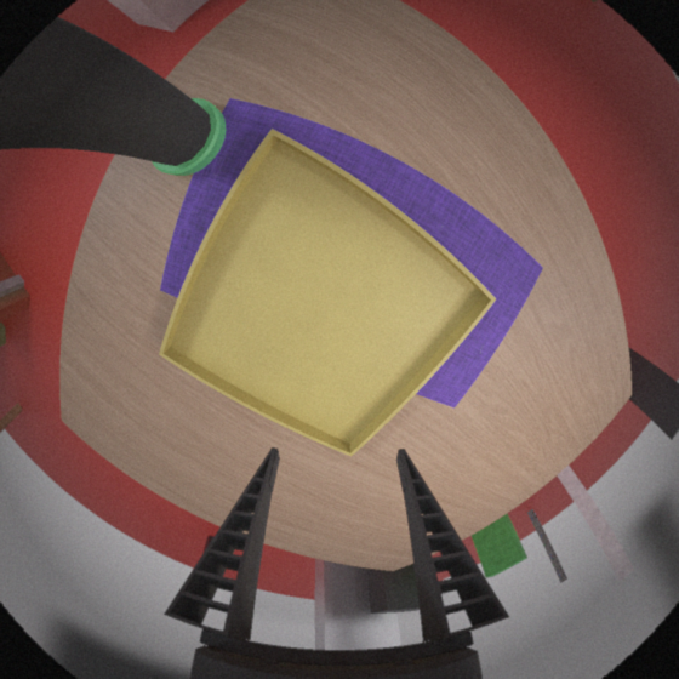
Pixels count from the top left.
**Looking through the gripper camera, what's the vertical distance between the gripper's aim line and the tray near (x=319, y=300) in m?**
0.030 m up

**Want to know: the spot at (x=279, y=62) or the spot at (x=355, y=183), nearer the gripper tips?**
The spot at (x=355, y=183)

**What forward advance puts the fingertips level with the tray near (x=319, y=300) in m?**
0.183 m

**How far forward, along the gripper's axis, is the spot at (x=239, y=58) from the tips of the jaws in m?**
0.180 m

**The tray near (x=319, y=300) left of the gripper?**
Yes

